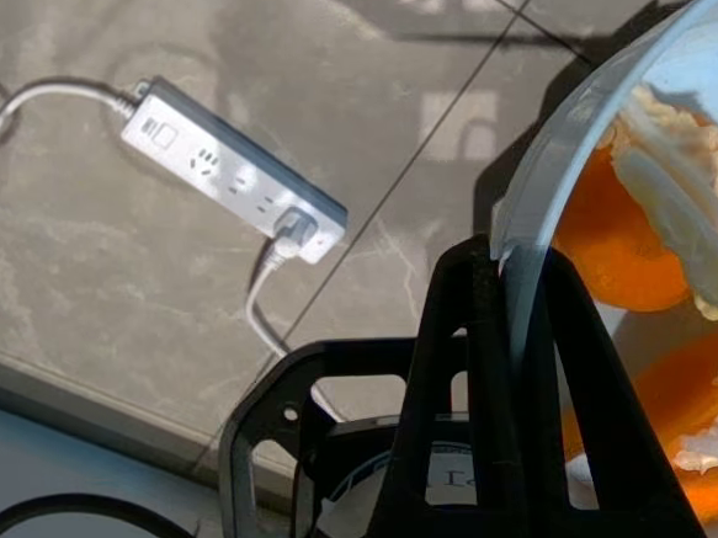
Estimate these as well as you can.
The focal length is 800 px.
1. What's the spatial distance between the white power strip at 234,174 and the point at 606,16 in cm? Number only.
34.9
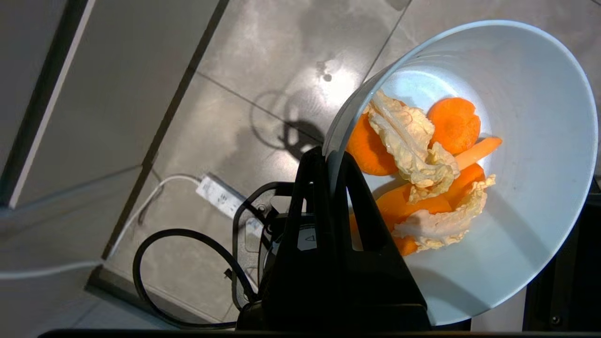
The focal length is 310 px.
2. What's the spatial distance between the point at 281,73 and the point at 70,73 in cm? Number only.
46.8
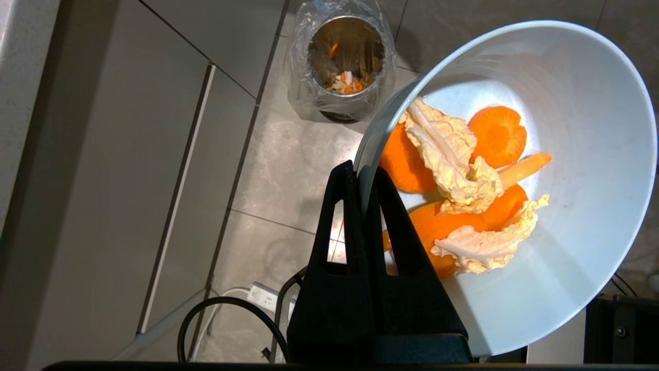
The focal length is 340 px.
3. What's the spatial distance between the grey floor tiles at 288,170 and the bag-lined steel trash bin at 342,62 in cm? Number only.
37.7
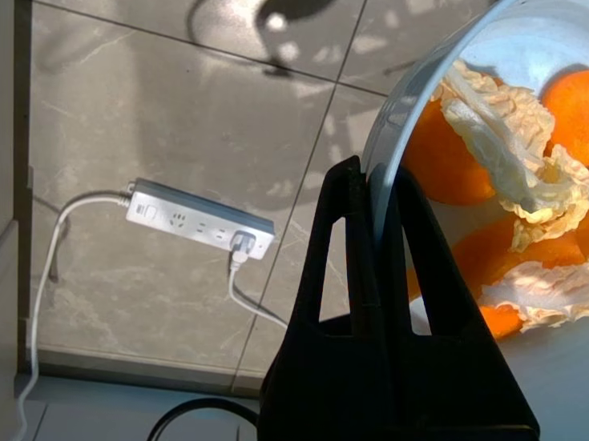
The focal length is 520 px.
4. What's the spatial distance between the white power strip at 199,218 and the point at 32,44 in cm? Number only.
30.3
